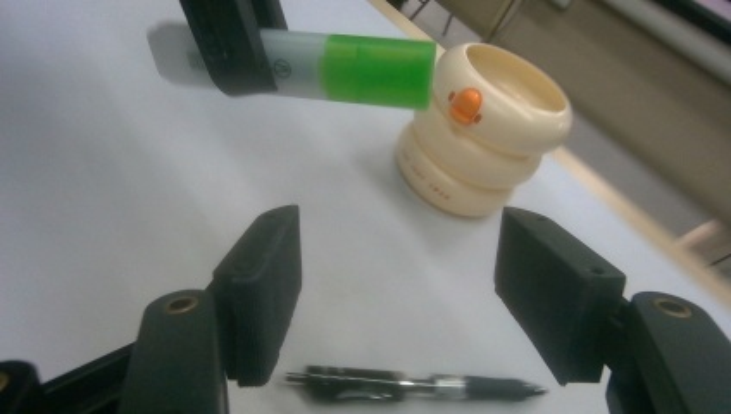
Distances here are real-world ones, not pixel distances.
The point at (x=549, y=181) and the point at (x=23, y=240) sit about 40.8 cm from each other.
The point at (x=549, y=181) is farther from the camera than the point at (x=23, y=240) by 20.9 cm.
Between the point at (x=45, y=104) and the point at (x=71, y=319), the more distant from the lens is the point at (x=45, y=104).
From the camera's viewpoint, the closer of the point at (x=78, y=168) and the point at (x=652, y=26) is the point at (x=78, y=168).
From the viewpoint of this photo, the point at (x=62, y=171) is 20.2 cm away.
